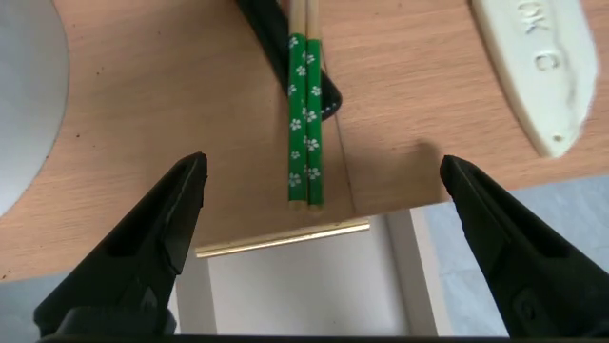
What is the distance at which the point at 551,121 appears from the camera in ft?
0.504

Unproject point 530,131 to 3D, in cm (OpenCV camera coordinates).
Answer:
(11.4, -2.0, 15.5)

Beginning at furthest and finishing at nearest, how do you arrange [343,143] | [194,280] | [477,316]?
[477,316], [194,280], [343,143]

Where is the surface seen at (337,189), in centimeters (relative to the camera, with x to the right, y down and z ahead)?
(1.7, 0.9, 14.7)

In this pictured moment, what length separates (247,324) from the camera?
20.33 inches

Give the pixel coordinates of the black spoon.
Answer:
(276,29)

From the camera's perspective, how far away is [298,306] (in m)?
0.518

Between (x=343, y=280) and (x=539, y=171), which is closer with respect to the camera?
(x=539, y=171)

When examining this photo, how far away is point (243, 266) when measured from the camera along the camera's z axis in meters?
0.526

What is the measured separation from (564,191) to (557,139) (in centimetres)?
96.6

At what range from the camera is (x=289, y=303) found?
1.701 feet

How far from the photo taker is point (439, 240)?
2.857ft

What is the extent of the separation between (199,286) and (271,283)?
117mm

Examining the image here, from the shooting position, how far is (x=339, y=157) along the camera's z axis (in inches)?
5.96

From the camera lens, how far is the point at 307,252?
20.72 inches

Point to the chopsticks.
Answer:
(305,124)

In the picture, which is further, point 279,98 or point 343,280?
point 343,280

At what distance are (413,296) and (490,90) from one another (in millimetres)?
381

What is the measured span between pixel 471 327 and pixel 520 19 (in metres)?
0.921
